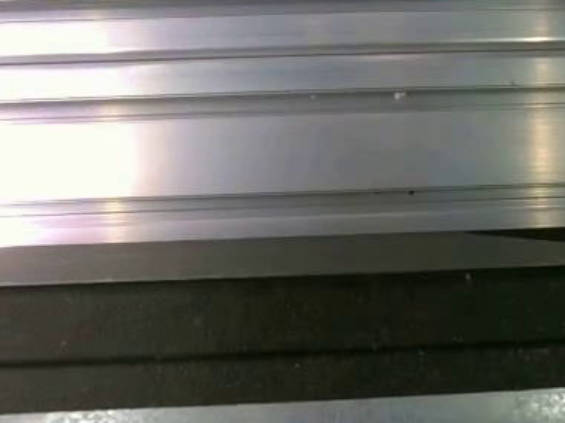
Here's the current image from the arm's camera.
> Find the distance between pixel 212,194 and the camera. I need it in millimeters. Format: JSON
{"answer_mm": 248}
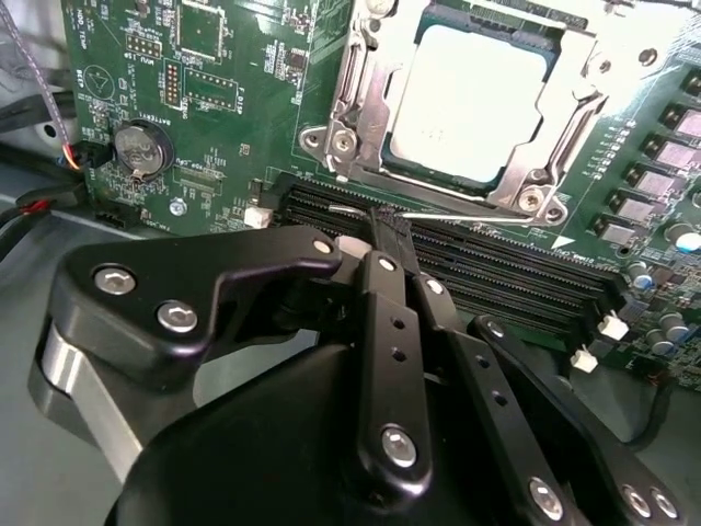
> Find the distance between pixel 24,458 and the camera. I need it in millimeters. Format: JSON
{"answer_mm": 115}
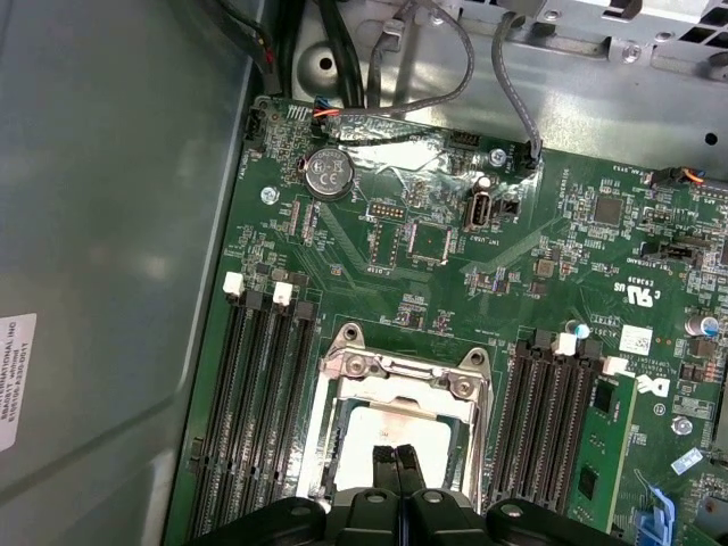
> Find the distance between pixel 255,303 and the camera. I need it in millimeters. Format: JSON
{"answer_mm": 177}
